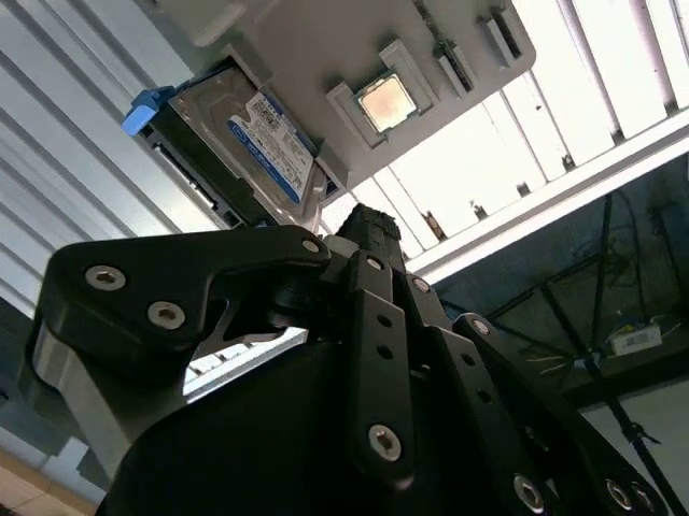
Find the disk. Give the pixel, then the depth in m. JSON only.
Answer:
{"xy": [242, 133], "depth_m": 0.231}

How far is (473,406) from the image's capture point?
0.081m

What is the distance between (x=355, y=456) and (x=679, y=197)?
1.530 m

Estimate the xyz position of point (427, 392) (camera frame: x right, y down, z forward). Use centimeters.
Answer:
(1.8, 3.0, 9.3)

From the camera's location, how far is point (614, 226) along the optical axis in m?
1.277

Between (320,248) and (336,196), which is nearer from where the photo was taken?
(320,248)

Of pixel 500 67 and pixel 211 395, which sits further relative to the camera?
pixel 500 67

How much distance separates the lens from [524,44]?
279mm

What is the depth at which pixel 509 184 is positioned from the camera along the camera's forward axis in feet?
1.187

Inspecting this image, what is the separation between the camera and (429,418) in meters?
0.086

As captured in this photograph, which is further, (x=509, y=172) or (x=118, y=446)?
(x=509, y=172)

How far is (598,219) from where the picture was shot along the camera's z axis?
1.269m

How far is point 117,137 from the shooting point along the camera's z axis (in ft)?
1.156

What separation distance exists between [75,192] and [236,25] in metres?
0.212

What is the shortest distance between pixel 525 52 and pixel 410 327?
250 millimetres

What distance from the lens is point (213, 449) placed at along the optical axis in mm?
60

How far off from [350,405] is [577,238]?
143.0cm

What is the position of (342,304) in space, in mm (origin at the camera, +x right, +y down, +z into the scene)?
(0, 13, 108)
